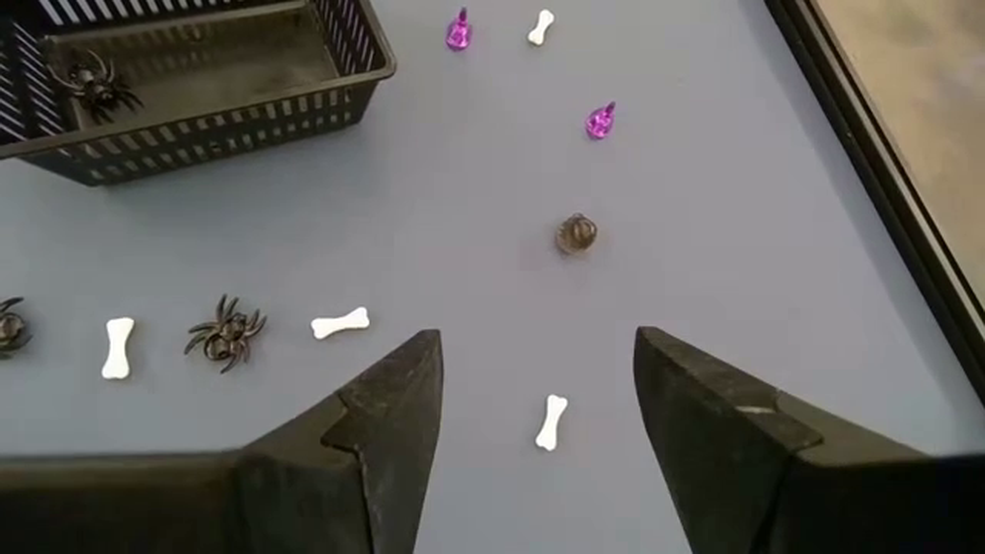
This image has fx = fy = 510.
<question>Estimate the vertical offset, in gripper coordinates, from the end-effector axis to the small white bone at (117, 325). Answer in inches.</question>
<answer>1.5 inches down.</answer>
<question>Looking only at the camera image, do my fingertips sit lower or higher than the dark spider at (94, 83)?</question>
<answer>Lower.</answer>
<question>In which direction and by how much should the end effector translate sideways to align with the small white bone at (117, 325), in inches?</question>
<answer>6.6 inches left.</answer>
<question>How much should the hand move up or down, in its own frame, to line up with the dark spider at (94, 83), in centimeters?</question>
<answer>5.9 centimeters up.</answer>
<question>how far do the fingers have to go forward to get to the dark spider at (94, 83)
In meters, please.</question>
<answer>Approx. 0.158 meters.</answer>
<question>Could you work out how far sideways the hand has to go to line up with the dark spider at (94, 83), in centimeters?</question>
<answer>19.9 centimeters left.</answer>
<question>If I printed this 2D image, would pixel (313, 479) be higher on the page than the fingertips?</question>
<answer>No.</answer>
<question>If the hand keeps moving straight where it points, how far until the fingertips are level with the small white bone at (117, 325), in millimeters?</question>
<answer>Approx. 93 millimeters.</answer>
